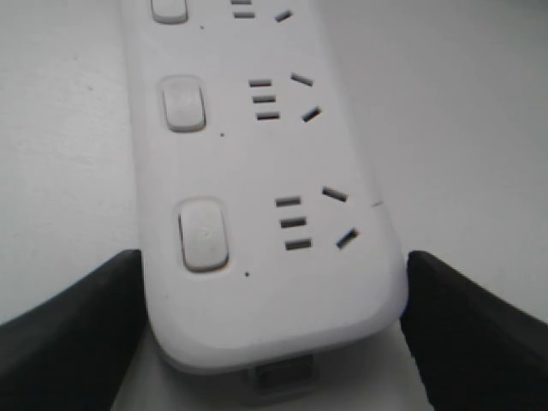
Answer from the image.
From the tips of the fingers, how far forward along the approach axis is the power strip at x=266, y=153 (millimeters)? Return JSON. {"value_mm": 19}
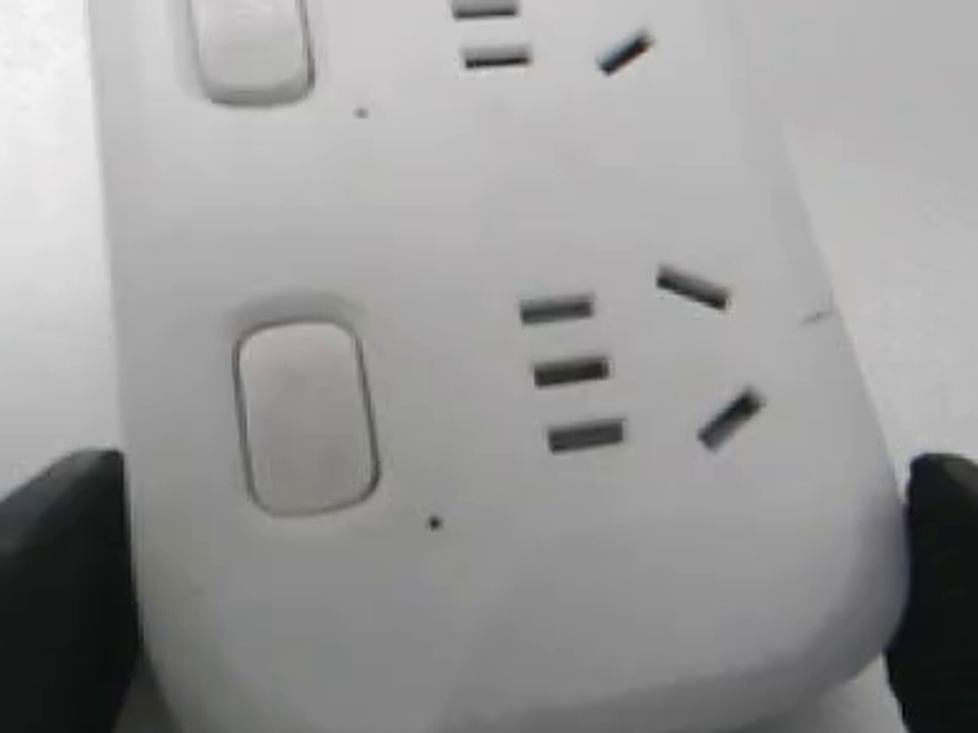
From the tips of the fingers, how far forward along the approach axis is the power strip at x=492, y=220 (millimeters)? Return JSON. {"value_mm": 14}
